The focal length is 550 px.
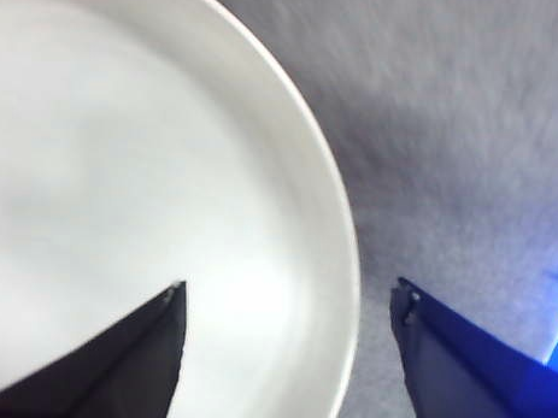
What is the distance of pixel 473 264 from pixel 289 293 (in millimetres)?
61

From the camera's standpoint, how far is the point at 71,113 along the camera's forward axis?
0.640 ft

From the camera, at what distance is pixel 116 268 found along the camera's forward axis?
19.7cm

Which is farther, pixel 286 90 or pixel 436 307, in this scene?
pixel 286 90

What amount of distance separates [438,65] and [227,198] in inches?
3.21

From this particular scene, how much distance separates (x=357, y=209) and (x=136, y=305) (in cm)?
8.5

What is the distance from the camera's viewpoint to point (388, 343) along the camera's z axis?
18.5 centimetres

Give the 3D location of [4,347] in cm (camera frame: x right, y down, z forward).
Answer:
(-10.1, 5.1, 20.6)

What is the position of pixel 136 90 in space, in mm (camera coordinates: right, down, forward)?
(-49, -41, 189)

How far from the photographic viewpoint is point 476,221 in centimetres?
17.6

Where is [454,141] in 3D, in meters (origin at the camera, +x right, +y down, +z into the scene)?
(0.057, -0.022, 0.174)

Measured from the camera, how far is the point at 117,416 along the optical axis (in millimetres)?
93

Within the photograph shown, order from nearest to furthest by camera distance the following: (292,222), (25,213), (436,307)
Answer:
(436,307)
(292,222)
(25,213)

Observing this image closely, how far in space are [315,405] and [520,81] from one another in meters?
0.12

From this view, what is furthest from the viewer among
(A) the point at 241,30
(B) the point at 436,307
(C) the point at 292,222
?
(C) the point at 292,222

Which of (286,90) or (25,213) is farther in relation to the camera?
(25,213)

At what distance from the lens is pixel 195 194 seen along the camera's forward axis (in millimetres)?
189

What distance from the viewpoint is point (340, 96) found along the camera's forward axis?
179 millimetres

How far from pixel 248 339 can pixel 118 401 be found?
9.9 cm

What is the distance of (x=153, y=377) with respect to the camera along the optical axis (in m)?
0.11

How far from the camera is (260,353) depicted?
18.9cm

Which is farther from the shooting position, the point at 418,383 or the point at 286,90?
the point at 286,90
